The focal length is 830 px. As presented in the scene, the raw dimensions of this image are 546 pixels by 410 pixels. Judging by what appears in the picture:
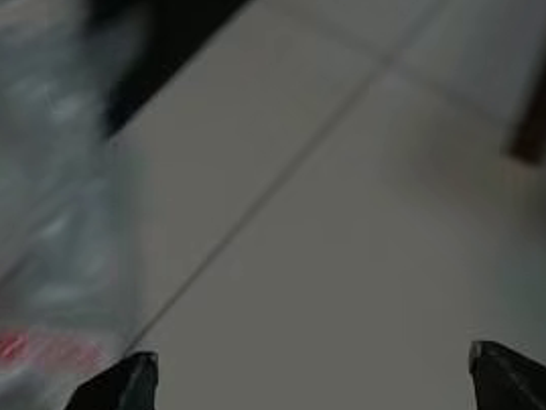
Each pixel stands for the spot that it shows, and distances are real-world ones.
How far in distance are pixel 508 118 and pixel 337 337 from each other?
328mm

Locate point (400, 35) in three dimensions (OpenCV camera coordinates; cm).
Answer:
(14.9, -19.6, 98.2)

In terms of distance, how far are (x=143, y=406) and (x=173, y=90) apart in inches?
33.76

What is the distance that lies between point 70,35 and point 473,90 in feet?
1.52

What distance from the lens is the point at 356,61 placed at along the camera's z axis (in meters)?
0.96

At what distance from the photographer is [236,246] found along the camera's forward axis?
2.787 ft

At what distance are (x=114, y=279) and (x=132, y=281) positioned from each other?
0.03m

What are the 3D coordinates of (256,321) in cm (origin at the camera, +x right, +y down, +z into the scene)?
(-1.6, 11.6, 81.1)

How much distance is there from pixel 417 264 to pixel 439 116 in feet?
0.60

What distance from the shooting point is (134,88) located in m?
0.95

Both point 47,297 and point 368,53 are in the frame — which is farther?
point 368,53

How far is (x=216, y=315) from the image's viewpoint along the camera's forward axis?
0.81 meters

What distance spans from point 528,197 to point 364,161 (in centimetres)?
17.9

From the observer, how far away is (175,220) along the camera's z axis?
2.827 feet

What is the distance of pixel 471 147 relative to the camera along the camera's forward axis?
915 mm

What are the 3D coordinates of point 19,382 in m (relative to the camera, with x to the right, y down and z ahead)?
(-0.217, 0.152, 0.688)

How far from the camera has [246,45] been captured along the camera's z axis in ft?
3.19

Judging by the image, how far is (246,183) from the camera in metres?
0.89

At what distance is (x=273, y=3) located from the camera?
1.00 m
